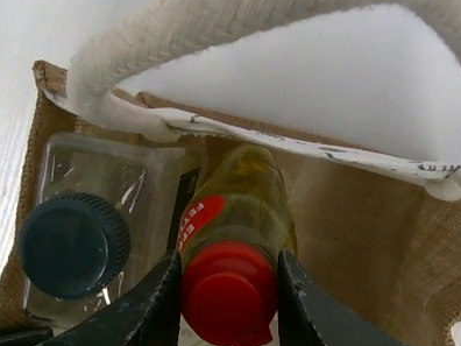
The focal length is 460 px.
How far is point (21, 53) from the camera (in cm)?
32.0
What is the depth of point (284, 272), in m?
0.126
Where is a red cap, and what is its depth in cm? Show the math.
Position in the image: (229, 284)
Edges: (229, 241), (229, 345)
Size in the image = 345 − 241 = 104 px
Physical size ≈ 3.0 cm
Distance from the camera = focal length × physical size / size in the image = 460 × 3.0 / 104 = 13.3 cm
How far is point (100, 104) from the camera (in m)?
0.111
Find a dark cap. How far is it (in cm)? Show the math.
Position in the image: (73, 238)
Edges: (22, 261), (127, 230)
Size in the image = √((127 − 22)² + (261 − 230)²) = 109 px
Physical size ≈ 3.5 cm
Distance from the camera = focal length × physical size / size in the image = 460 × 3.5 / 109 = 14.8 cm
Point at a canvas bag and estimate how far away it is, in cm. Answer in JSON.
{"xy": [410, 240], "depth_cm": 29.6}
